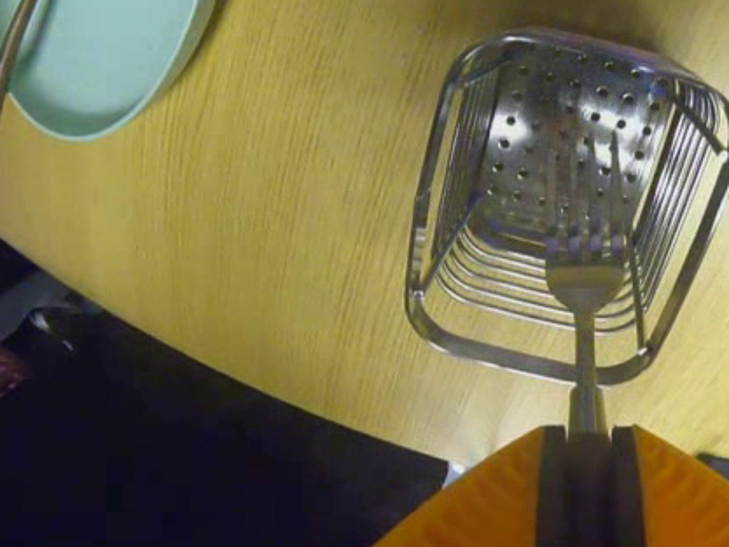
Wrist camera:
camera-to-point at <131, 243> distance ... 356 mm
camera-to-point at <472, 338> distance ... 281 mm
camera-to-point at <352, 320> distance ... 308 mm
camera-to-point at <350, 385> distance ... 337 mm
camera-to-point at <486, 304> distance ... 260 mm
camera-to-point at <680, 376> distance ... 250 mm
the point at <420, 436> range from camera ... 339 mm
